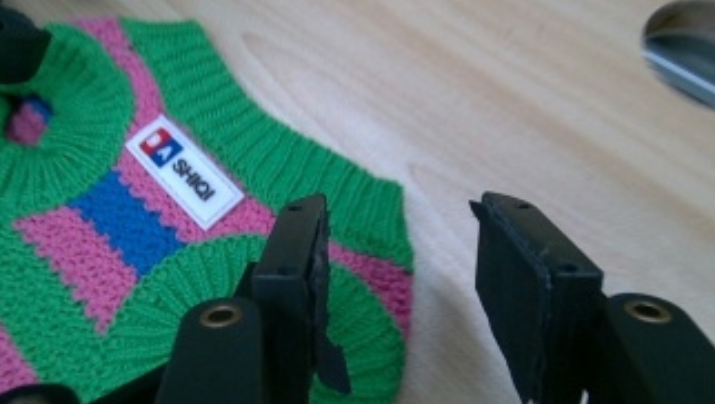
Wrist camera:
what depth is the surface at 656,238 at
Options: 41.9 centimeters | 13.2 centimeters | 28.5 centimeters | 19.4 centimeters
13.2 centimeters
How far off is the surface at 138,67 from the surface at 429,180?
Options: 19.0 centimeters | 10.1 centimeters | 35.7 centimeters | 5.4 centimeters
10.1 centimeters
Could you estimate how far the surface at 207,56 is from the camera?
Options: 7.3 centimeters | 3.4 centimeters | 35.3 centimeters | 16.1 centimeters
16.1 centimeters
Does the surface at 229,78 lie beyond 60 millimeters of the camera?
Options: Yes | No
Yes
